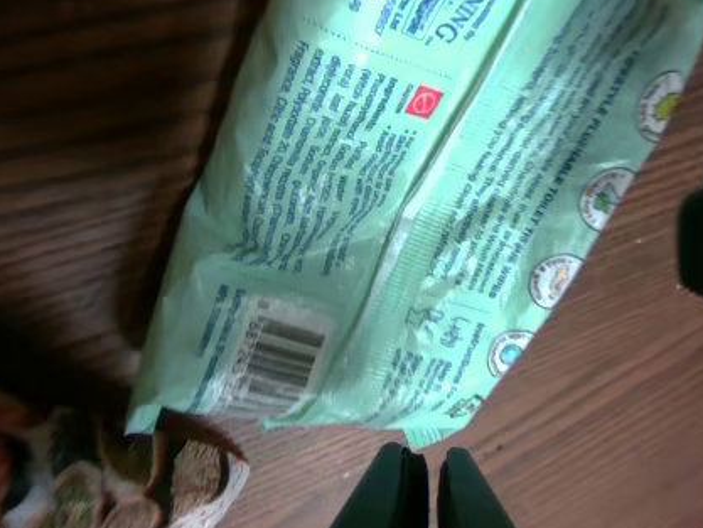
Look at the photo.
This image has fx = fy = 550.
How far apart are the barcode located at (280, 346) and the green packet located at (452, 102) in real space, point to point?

5.2 cm

